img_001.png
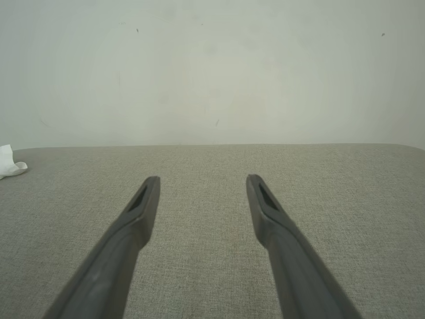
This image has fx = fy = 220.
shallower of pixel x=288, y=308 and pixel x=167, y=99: pixel x=288, y=308
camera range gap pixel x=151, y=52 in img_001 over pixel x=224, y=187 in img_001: 21.4cm
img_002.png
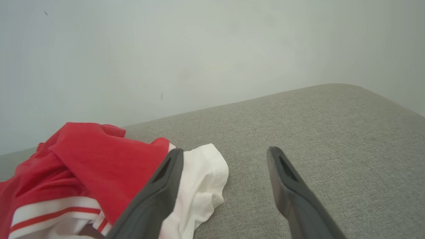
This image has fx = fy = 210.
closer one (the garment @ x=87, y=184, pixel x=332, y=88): the garment @ x=87, y=184
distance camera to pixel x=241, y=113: 36.6cm
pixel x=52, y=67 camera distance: 52.2cm
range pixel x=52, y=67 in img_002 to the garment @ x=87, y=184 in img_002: 49.7cm
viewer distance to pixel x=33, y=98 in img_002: 55.0cm
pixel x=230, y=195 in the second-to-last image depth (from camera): 29.4cm
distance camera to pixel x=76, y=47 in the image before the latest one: 54.0cm
